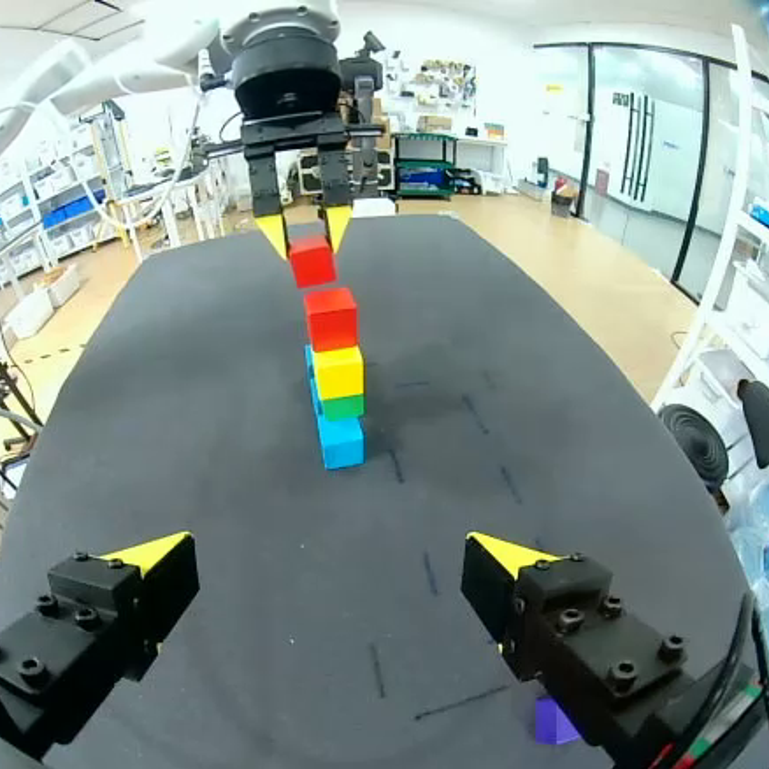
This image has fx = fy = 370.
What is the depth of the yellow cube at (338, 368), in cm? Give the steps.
Actual size ≈ 3.2 cm
Edge pixels: (336, 350), (343, 397)
Size in the image = √((343 − 336)² + (397 − 350)²) = 48 px
Depth = focal length × actual size / size in the image = 370 × 3.2 / 48 = 24.7 cm
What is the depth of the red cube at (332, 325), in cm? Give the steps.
Actual size ≈ 3.9 cm
Edge pixels: (327, 289), (336, 348)
Size in the image = √((336 − 327)² + (348 − 289)²) = 60 px
Depth = focal length × actual size / size in the image = 370 × 3.9 / 60 = 24.1 cm
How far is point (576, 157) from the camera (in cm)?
298.3
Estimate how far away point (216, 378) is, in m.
0.367
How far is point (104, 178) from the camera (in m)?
2.705
